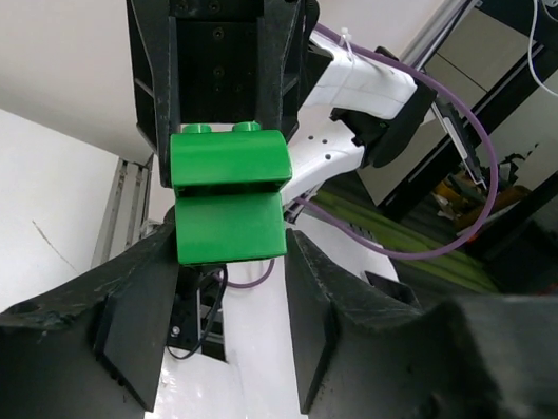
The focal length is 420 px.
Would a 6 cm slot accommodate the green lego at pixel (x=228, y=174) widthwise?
Yes
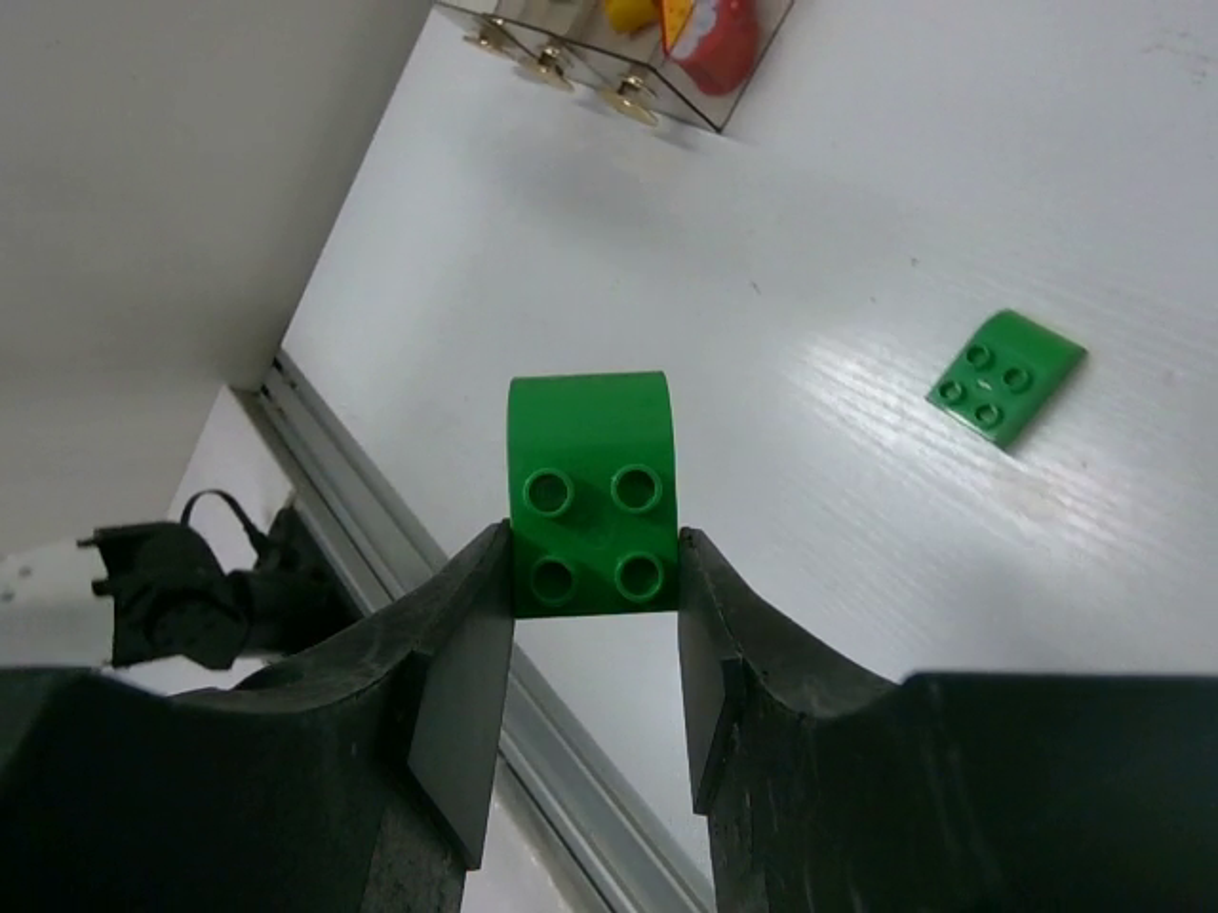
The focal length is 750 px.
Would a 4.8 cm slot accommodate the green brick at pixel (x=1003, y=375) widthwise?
Yes
